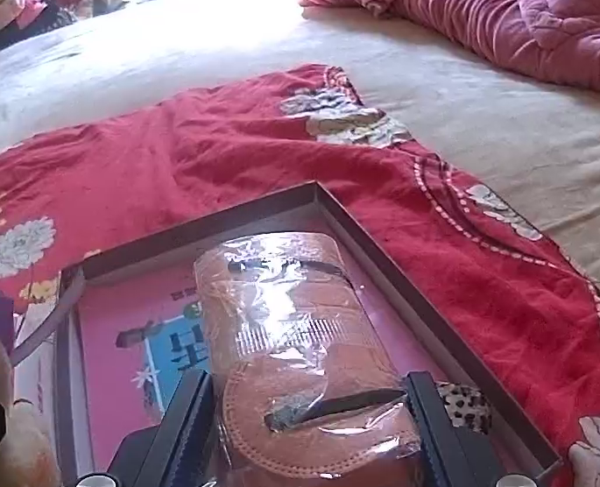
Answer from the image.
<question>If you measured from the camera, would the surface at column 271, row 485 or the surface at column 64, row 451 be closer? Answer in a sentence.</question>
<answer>Looking at the surface at column 271, row 485 and the surface at column 64, row 451, what sits nearer the lens is the surface at column 271, row 485.</answer>
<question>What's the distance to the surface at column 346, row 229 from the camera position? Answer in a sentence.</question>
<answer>The distance between the lens and the surface at column 346, row 229 is 410 mm.</answer>
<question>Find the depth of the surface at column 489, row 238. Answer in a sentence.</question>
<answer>The camera sees the surface at column 489, row 238 at a depth of 380 mm.</answer>
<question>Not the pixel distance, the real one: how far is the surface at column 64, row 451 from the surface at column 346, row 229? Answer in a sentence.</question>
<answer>The surface at column 64, row 451 and the surface at column 346, row 229 are 254 mm apart.</answer>
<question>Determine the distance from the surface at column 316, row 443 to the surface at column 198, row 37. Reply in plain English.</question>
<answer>Straight-line distance, the surface at column 316, row 443 to the surface at column 198, row 37: 1137 mm.</answer>
